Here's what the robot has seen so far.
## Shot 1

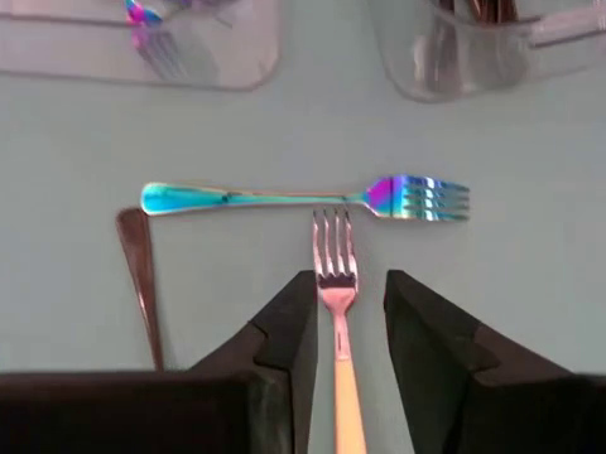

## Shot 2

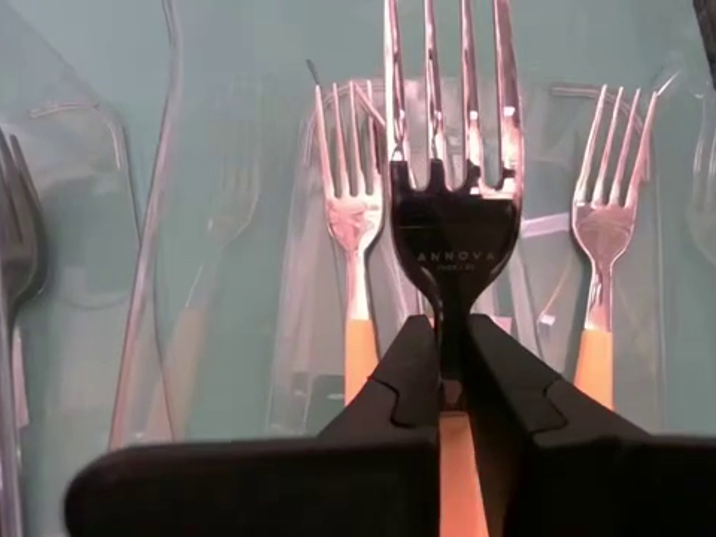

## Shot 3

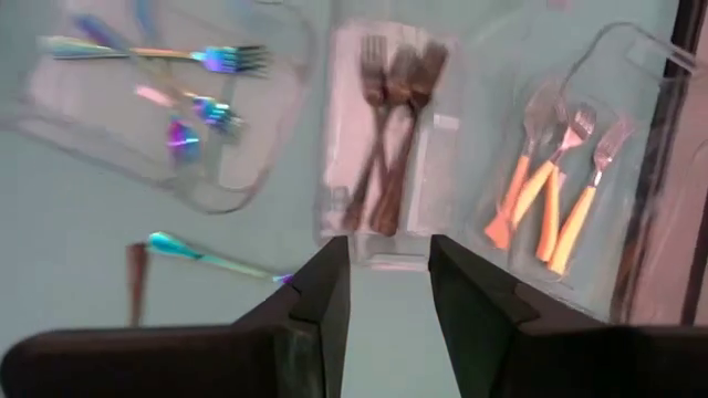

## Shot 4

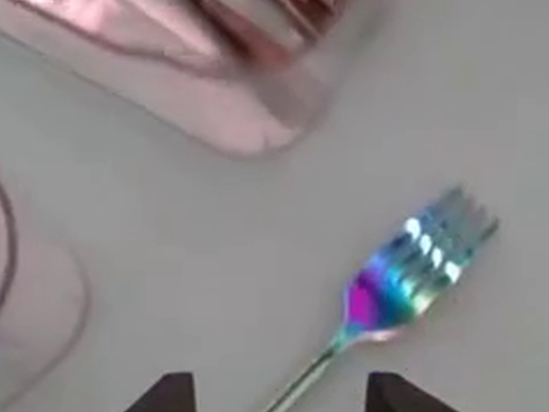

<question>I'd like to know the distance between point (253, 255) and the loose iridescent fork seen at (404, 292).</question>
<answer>about 0.059 metres</answer>
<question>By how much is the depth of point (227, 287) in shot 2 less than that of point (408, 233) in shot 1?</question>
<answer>0.052 metres</answer>
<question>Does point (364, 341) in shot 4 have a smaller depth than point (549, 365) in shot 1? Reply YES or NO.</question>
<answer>NO</answer>
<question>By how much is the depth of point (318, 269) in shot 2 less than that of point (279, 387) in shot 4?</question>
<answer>0.074 metres</answer>
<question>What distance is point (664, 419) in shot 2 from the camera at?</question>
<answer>about 0.173 metres</answer>
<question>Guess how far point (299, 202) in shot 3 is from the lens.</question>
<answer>about 0.387 metres</answer>
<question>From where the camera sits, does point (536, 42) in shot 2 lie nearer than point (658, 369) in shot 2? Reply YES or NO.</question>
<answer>NO</answer>
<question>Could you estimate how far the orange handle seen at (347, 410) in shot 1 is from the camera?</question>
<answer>about 0.240 metres</answer>
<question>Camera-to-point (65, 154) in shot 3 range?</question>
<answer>about 0.350 metres</answer>
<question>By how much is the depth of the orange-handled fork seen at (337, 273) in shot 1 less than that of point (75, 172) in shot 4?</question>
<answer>0.049 metres</answer>
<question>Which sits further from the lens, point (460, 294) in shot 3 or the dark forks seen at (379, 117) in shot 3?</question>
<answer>the dark forks seen at (379, 117) in shot 3</answer>
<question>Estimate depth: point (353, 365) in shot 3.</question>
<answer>about 0.404 metres</answer>
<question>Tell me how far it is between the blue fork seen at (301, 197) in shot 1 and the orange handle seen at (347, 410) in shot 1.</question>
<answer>about 0.130 metres</answer>
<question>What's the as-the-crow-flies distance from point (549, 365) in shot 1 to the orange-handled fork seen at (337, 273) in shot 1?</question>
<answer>about 0.191 metres</answer>
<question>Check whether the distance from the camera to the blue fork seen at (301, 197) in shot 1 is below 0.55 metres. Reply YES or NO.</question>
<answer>YES</answer>
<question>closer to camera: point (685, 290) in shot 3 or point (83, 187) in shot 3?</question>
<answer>point (83, 187) in shot 3</answer>
